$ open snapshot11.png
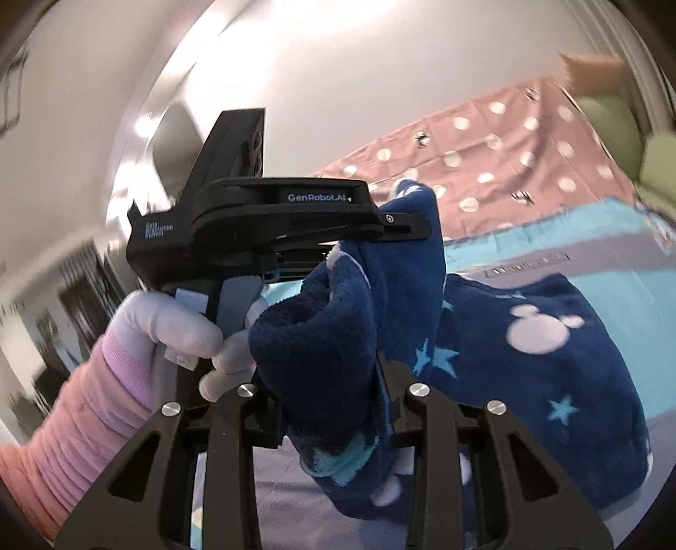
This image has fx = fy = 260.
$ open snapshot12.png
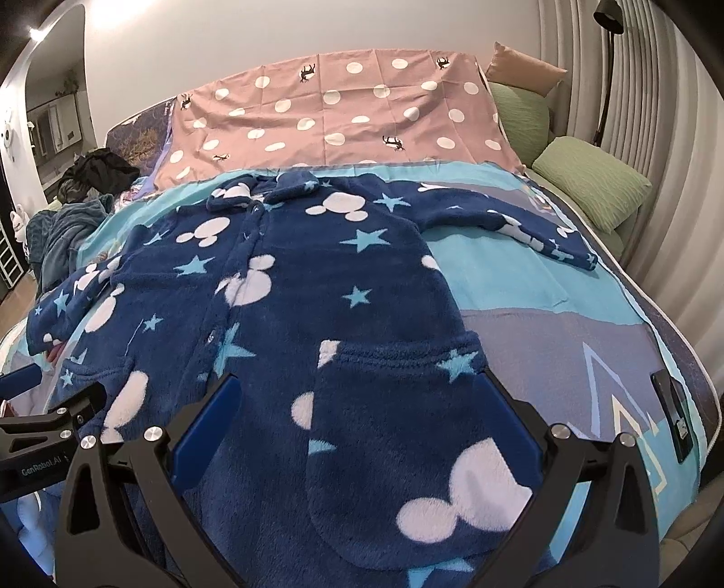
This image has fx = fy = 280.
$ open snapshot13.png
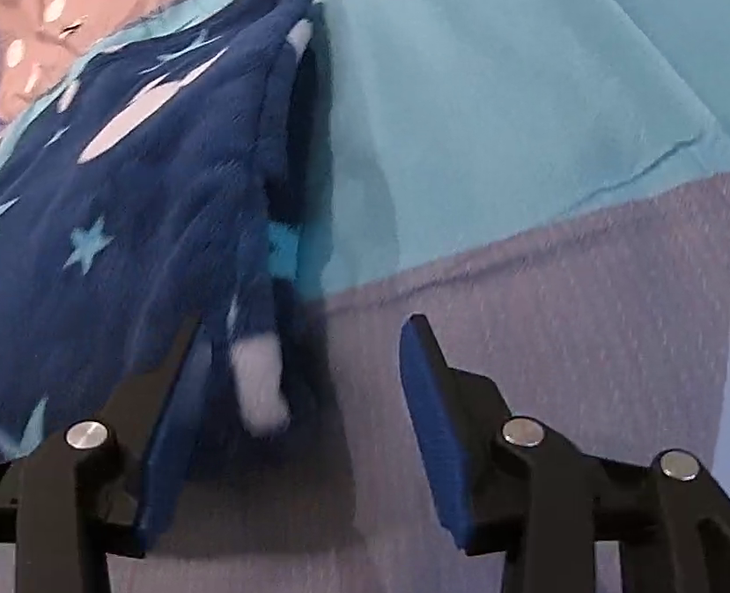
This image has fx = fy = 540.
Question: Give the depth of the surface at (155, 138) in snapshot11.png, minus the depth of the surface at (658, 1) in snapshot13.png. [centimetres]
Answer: 195.8 cm

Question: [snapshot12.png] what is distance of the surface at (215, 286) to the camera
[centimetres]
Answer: ~25.3 cm

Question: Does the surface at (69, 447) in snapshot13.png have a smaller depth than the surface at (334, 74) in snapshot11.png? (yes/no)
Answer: yes

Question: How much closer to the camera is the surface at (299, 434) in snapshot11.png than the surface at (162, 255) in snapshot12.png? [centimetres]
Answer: 22.1 cm

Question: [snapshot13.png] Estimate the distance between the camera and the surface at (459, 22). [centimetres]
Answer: ~24.0 cm

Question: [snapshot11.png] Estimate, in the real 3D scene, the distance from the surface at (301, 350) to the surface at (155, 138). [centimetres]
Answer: ~333.4 cm

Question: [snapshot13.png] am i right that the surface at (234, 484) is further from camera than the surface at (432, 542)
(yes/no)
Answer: yes

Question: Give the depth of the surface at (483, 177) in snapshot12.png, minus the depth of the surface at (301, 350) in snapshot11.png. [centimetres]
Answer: 56.1 cm

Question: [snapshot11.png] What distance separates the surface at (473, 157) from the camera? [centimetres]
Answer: ~87.2 cm

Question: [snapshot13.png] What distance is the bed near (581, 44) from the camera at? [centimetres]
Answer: ~20.4 cm

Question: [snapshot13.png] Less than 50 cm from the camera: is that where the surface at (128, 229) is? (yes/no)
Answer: yes

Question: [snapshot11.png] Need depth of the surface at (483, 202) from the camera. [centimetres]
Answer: ~74.2 cm

